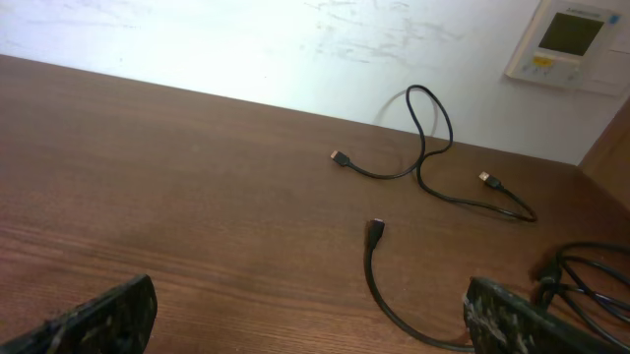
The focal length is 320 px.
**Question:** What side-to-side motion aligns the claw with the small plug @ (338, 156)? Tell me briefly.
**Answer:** Around 3.6 cm right.

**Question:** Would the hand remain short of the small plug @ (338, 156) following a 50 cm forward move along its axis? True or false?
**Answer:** false

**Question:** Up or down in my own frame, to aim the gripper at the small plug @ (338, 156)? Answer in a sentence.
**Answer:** Shift down.

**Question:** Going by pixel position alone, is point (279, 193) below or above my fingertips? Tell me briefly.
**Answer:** In the image, point (279, 193) is above the fingertips.

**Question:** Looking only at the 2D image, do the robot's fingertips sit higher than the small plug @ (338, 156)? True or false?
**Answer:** False.

